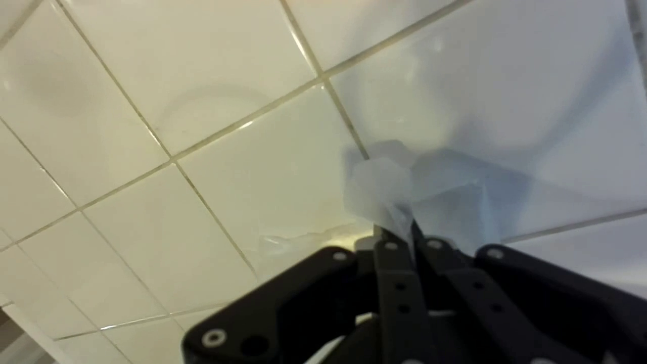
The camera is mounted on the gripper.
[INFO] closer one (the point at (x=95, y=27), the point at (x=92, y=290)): The point at (x=95, y=27)
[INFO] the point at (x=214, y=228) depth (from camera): 246 millimetres
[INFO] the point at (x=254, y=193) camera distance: 220 millimetres
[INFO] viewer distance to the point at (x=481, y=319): 85 millimetres
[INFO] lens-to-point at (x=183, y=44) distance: 185 millimetres
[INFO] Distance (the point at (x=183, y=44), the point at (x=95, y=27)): 53 millimetres
